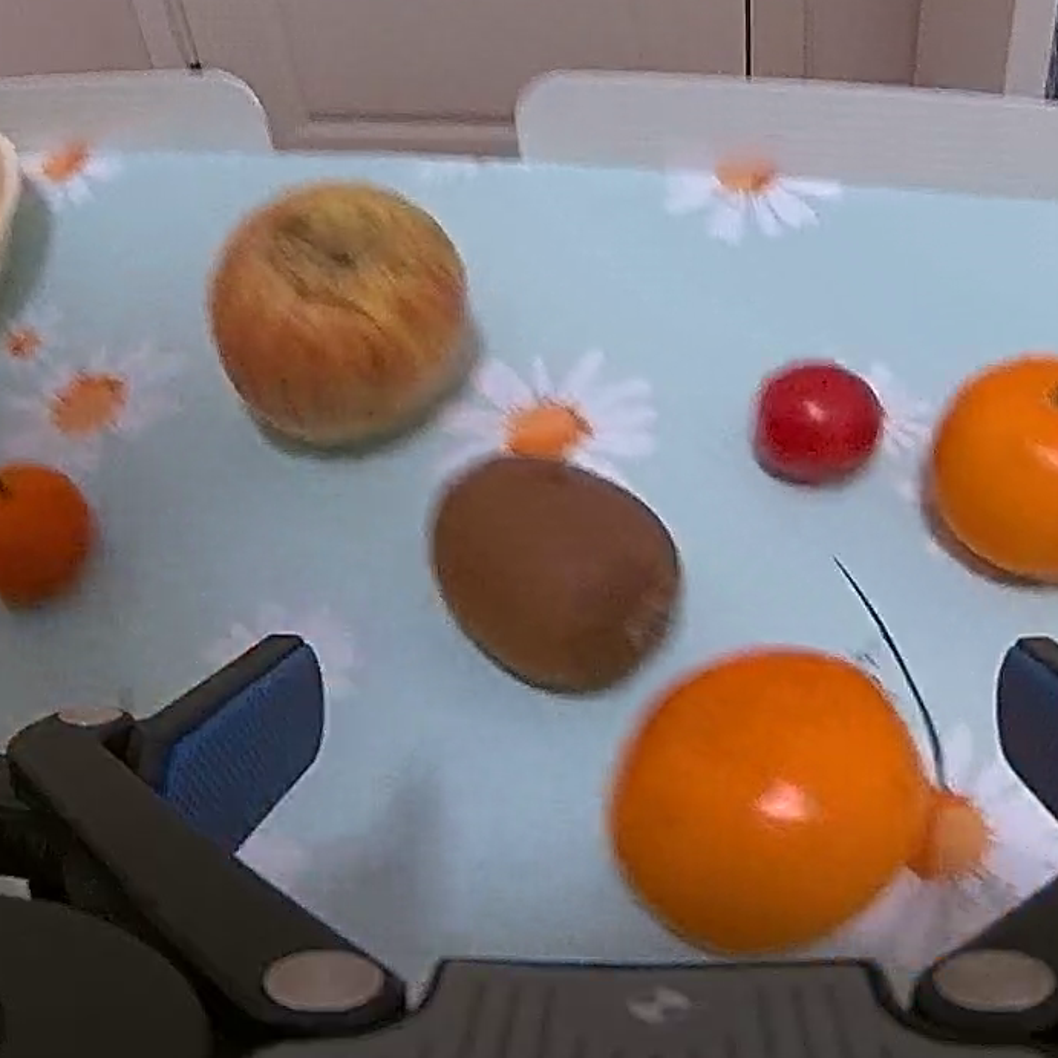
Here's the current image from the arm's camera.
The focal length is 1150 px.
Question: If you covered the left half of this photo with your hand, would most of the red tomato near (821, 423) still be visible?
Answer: yes

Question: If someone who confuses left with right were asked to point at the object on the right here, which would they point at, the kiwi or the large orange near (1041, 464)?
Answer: the kiwi

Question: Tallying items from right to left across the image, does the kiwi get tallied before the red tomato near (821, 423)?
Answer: no

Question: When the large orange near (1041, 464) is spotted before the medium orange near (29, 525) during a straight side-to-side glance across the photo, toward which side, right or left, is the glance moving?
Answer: left

